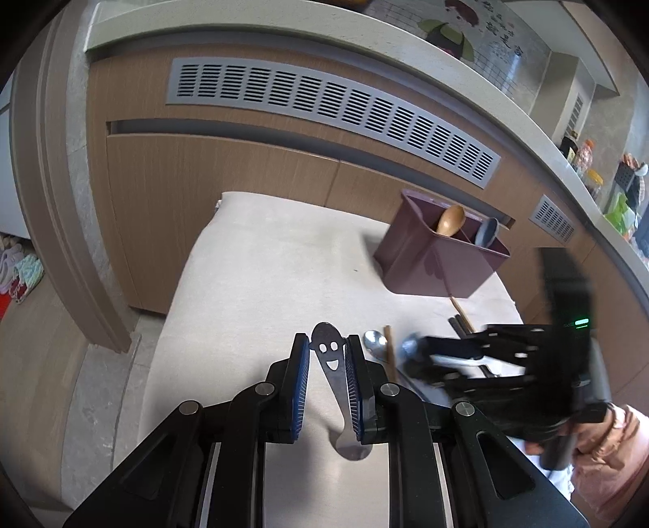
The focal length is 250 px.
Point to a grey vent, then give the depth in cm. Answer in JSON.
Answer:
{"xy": [333, 109], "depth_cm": 30.8}

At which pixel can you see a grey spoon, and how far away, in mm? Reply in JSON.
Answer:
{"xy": [486, 232], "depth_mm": 329}

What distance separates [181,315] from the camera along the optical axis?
0.684ft

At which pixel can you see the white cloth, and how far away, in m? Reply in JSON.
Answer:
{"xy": [264, 284], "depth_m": 0.263}

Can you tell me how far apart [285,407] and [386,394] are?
34 mm

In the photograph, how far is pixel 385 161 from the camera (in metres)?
0.377

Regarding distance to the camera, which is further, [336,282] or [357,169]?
[357,169]

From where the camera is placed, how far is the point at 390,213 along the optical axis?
0.441m

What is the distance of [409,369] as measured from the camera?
189 mm

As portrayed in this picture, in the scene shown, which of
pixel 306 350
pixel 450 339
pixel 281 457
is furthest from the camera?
pixel 450 339

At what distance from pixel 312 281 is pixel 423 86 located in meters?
0.336

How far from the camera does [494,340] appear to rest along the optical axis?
177 mm

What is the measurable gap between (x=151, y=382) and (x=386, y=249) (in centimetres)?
31.1

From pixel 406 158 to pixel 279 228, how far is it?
238 millimetres

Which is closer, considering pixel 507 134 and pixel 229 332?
pixel 229 332

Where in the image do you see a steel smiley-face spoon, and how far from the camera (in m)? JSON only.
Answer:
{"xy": [329, 358], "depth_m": 0.113}

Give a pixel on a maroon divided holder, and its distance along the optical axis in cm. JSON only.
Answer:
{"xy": [439, 260], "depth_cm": 27.4}

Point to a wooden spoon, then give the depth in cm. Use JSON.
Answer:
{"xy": [450, 220], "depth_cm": 30.9}

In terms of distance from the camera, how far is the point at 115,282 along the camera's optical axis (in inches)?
19.47

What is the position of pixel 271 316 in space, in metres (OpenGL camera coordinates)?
(-0.052, -0.041, -0.237)

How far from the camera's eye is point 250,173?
37.0 cm

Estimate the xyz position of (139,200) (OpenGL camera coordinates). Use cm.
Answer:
(-35.9, 14.3, -37.0)

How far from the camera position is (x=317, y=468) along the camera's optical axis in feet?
0.484
